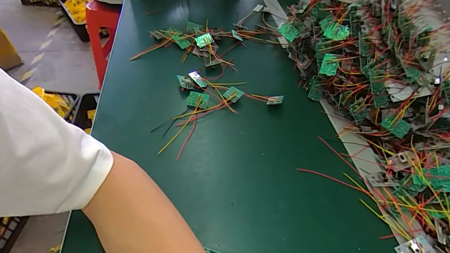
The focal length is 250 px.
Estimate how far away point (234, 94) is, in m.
0.45
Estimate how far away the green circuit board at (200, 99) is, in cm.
43.4
